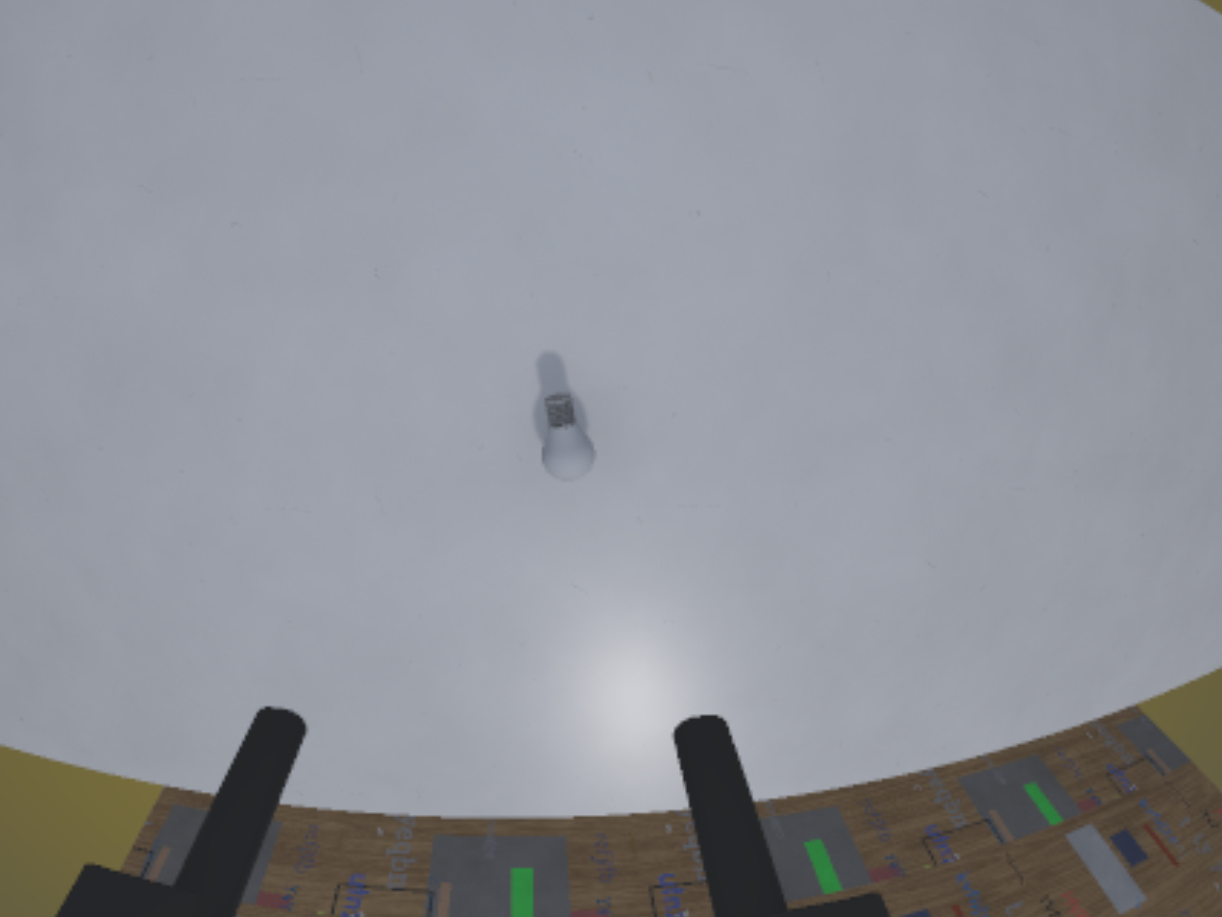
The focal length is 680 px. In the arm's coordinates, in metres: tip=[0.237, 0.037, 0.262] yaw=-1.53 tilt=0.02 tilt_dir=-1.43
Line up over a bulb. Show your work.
Bulb: at (566, 442)
Going straight down, the gripper lands at: (505, 442)
Offset right in the image ≈ 0.026 m
Offset up in the image ≈ 0.007 m
Image right, in the arm's axes = (cos(yaw), sin(yaw)) = (cos(-1.53), sin(-1.53)) = (0.041, -0.999)
Image up, in the arm's axes = (-sin(yaw), cos(yaw)) = (0.999, 0.041)
Move = offset right × image right + offset up × image up = 0.026 × (0.041, -0.999) + 0.007 × (0.999, 0.041) = (0.008, -0.026) m
Target = tip + move = (0.237, 0.037) + (0.008, -0.026) = (0.245, 0.011) m
Length of the move = √(0.008² + (-0.026)²) = 0.027 m
Already lined up (within 0.02 m)? 0.027 ≥ 0.02, so no
